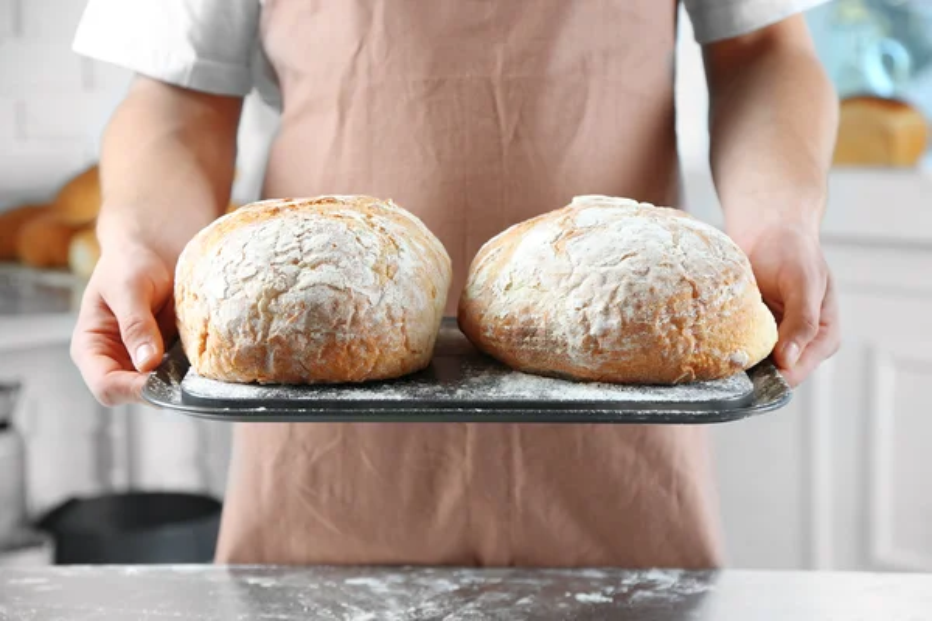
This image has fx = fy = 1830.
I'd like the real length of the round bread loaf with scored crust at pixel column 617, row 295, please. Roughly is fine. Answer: I'd guess 19cm.
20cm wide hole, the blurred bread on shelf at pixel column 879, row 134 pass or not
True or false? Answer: True
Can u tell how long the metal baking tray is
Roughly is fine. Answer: Around 38cm long.
